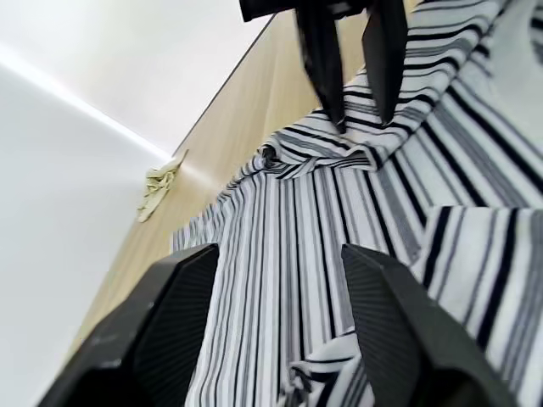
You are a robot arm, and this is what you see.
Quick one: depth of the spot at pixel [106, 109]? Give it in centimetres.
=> 82.5
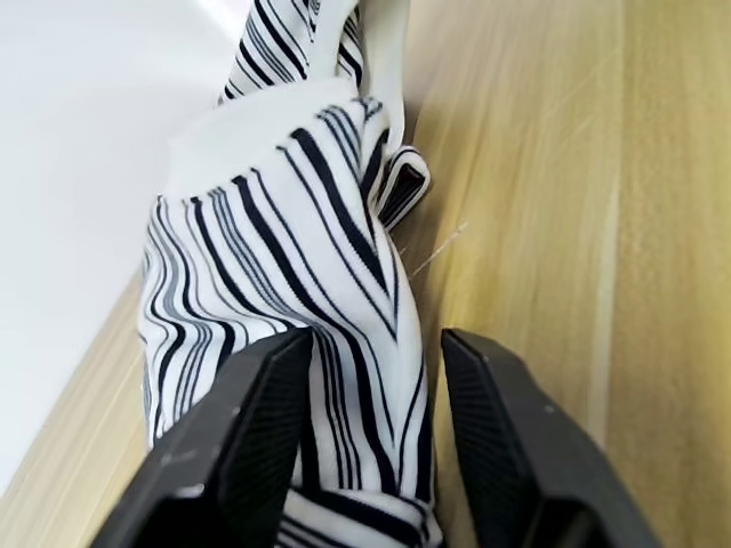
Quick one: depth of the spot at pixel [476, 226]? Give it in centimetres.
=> 12.1
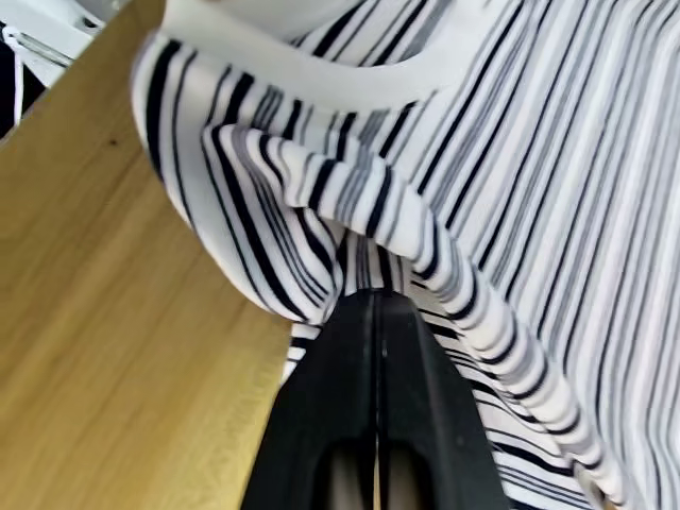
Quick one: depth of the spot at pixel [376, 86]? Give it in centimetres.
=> 12.1
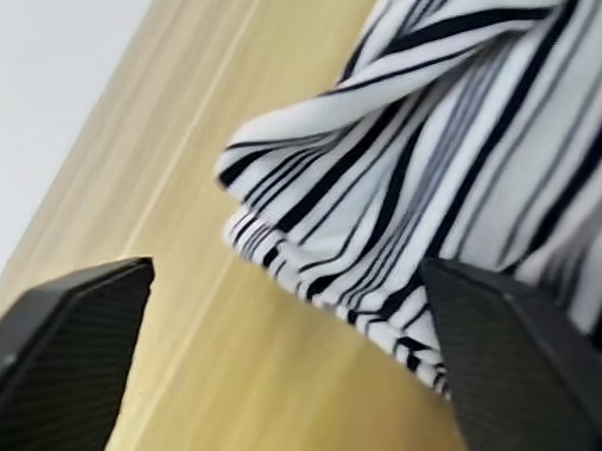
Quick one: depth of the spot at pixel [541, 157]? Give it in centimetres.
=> 9.6
